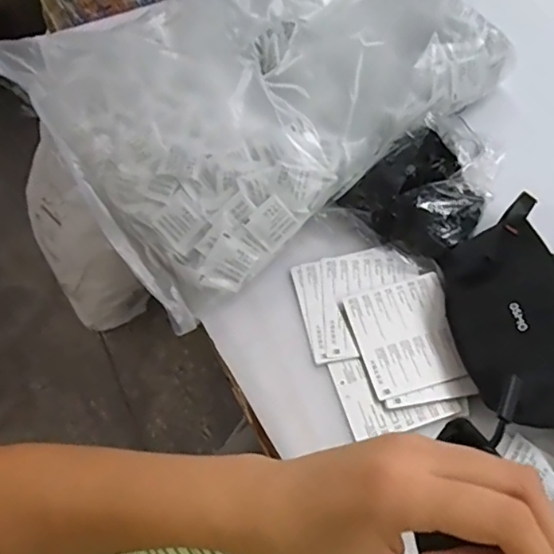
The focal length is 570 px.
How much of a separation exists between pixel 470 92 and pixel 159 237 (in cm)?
34.8

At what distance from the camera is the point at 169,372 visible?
4.097 ft

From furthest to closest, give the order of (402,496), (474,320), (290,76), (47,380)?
(47,380)
(290,76)
(474,320)
(402,496)

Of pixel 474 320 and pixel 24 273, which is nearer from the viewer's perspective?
pixel 474 320

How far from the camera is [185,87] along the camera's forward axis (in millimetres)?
562

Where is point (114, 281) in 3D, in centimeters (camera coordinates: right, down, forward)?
(-35.1, 1.1, 125.7)

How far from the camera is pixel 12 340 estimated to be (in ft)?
4.353

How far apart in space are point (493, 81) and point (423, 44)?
93mm

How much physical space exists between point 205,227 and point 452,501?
35.6 cm

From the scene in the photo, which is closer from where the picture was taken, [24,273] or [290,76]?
[290,76]

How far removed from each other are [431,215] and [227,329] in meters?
0.210

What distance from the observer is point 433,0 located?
58.4 cm

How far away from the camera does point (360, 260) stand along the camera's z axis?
1.741 ft

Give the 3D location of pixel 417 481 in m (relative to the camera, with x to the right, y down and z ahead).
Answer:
(0.051, 0.074, 0.199)

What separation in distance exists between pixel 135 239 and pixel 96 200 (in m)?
0.055

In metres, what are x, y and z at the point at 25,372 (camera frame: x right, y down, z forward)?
(-0.578, 0.223, 1.347)

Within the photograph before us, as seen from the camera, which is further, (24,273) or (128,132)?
(24,273)

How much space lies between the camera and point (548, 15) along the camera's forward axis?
761mm

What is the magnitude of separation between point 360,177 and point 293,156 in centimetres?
7.7

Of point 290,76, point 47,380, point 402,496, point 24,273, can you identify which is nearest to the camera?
point 402,496

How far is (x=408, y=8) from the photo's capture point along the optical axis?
0.575 m

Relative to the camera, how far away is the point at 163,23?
0.630 metres

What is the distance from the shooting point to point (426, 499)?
195 mm
